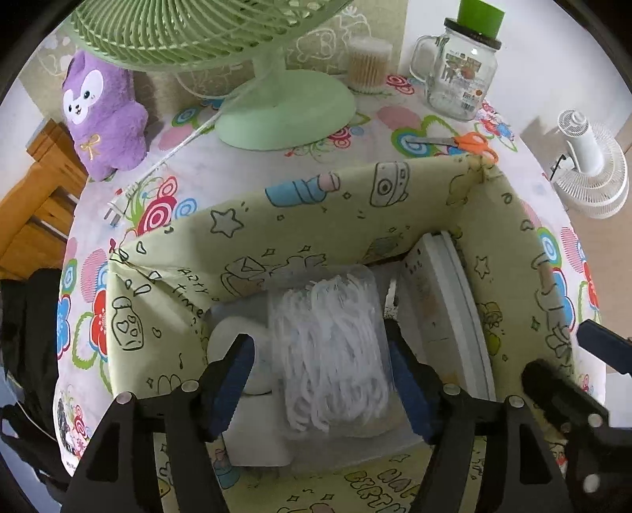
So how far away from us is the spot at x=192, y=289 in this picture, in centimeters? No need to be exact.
Roughly 12 centimeters
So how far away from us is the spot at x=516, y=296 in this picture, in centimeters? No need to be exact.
Roughly 9 centimeters
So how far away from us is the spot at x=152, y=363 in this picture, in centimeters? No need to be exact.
Roughly 9 centimeters
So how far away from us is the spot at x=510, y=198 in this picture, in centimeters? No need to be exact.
Roughly 8 centimeters
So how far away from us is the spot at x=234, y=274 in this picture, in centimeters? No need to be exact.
Roughly 11 centimeters
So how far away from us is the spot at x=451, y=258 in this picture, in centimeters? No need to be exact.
Roughly 12 centimeters
